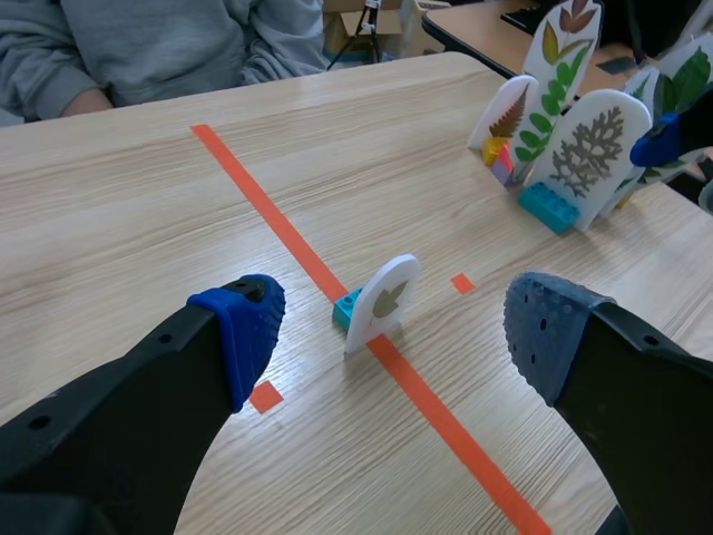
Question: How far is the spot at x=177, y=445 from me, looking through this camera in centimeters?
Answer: 8.9

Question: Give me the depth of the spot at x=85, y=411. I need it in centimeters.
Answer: 6.7

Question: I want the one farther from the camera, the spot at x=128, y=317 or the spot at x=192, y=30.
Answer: spot at x=192, y=30

